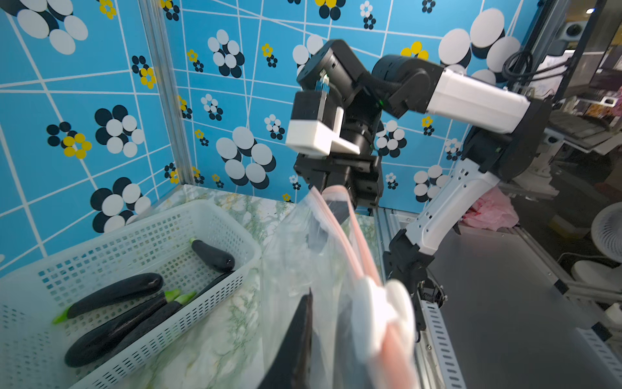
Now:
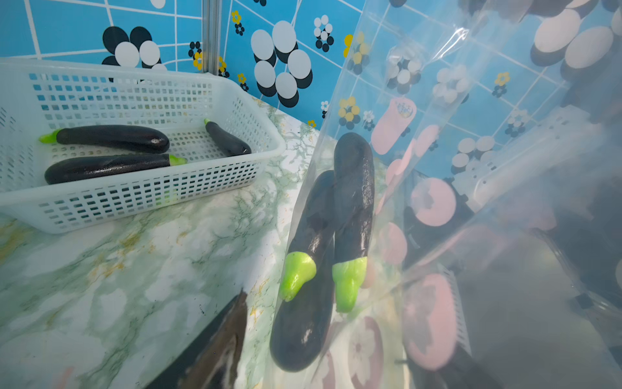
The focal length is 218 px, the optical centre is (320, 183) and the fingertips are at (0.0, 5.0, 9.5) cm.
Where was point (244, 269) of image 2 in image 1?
[248, 380]
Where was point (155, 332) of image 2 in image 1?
out of view
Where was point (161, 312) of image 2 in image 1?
out of view
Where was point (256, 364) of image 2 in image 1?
out of view
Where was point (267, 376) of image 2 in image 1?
out of view
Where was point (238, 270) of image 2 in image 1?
[244, 382]
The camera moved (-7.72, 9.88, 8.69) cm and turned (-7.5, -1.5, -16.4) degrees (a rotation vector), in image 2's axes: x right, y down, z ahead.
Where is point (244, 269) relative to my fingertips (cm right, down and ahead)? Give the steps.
Same point in image 1: (248, 380)
Lens distortion: small, but non-square pixels can throw off triangulation
Depth by eye ≈ 32.8 cm
Right of the camera ≈ -11.6 cm
Down from the camera ≈ 12.2 cm
From the fingertips = (right, down, depth) − fingertips = (-11.6, 12.2, 32.8) − (0.0, 5.0, 9.5) = (-11.6, 7.2, 23.3) cm
Would the fingertips close on that exact spot? no
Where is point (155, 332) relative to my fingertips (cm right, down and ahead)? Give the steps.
Same point in image 1: out of view, so can't triangulate
Depth by eye ≈ 24.6 cm
Right of the camera ≈ -18.8 cm
Down from the camera ≈ 15.8 cm
From the fingertips = (right, down, depth) − fingertips = (-18.8, 15.8, 24.6) − (0.0, 5.0, 9.5) = (-18.8, 10.8, 15.1) cm
Would the fingertips close on that exact spot? no
